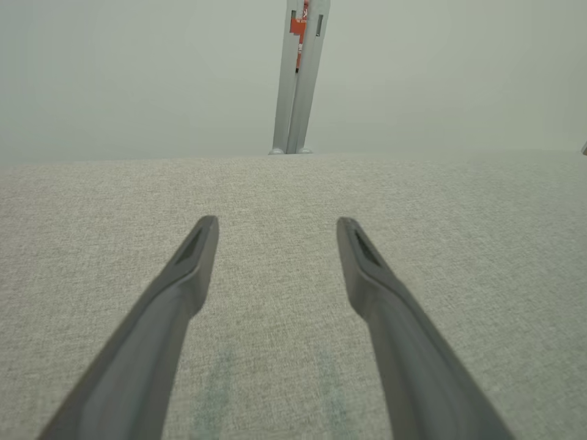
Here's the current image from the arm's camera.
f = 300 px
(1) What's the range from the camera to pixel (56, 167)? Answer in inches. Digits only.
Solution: 10.7
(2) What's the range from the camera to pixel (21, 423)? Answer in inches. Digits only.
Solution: 4.2
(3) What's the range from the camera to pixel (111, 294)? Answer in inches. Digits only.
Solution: 6.2
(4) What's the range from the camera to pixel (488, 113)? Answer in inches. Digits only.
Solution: 30.8
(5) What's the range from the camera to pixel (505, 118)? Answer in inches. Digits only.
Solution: 32.0
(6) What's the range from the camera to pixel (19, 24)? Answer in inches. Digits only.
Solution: 15.5
